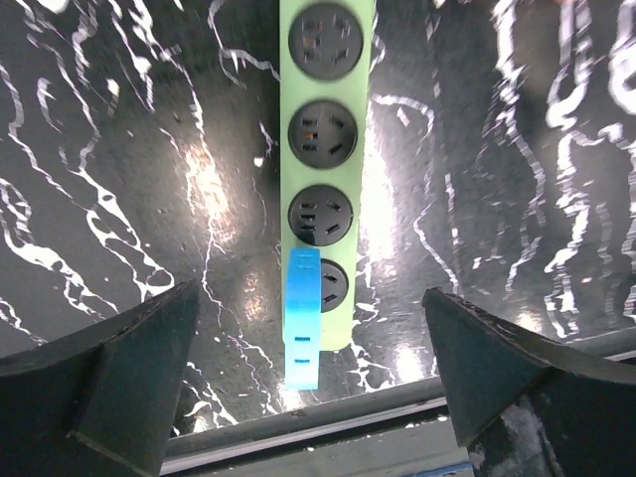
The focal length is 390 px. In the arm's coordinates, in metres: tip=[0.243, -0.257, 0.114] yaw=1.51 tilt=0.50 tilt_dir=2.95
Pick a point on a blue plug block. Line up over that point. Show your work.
Blue plug block: pixel (303, 287)
Spot straight below the gripper: (306, 226)
Offset right in the image ≈ -0.003 m
Offset up in the image ≈ -0.011 m
Image right, in the arm's axes = (cos(yaw), sin(yaw)) = (cos(1.51), sin(1.51)) = (0.061, 0.998)
Image up, in the arm's axes = (-sin(yaw), cos(yaw)) = (-0.998, 0.061)
Move = offset right × image right + offset up × image up = -0.003 × (0.061, 0.998) + (-0.011) × (-0.998, 0.061) = (0.011, -0.004) m
New position = tip + move = (0.243, -0.257) + (0.011, -0.004) = (0.254, -0.261) m
Distance to move = √(0.011² + (-0.004)²) = 0.012 m
Lined up already (within 0.02 m)? 0.012 < 0.02, so yes
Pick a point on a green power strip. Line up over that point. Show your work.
Green power strip: pixel (301, 89)
Spot straight below the gripper: (306, 226)
Offset right in the image ≈ -0.002 m
Offset up in the image ≈ 0.073 m
Image right, in the arm's axes = (cos(yaw), sin(yaw)) = (cos(1.51), sin(1.51)) = (0.061, 0.998)
Image up, in the arm's axes = (-sin(yaw), cos(yaw)) = (-0.998, 0.061)
Move = offset right × image right + offset up × image up = -0.002 × (0.061, 0.998) + 0.073 × (-0.998, 0.061) = (-0.073, 0.002) m
New position = tip + move = (0.243, -0.257) + (-0.073, 0.002) = (0.170, -0.255) m
Distance to move = √((-0.073)² + 0.002²) = 0.073 m
Lined up already (within 0.02 m)? 0.073 ≥ 0.02, so no
